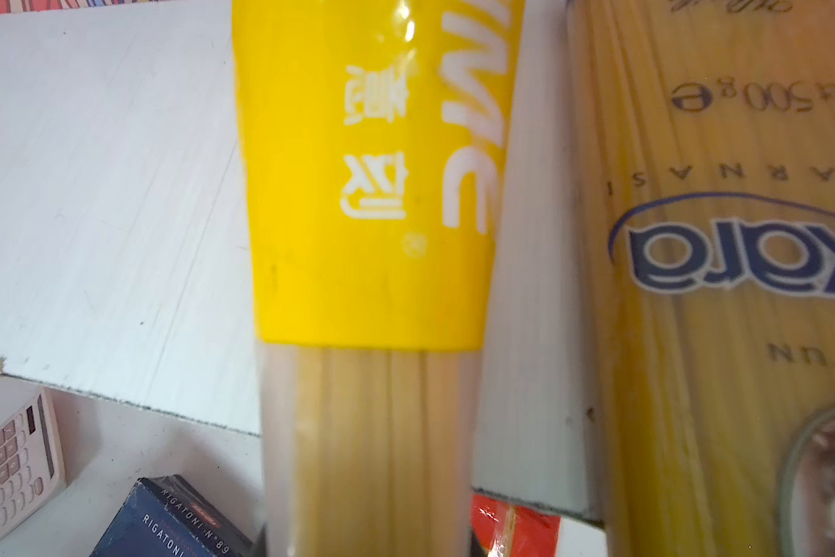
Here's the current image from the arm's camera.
Which of the yellow-ended spaghetti bag at pixel column 776, row 176 or the spaghetti box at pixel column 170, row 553 is nearest the gripper's fingertips?
(A) the spaghetti box
(B) the yellow-ended spaghetti bag

B

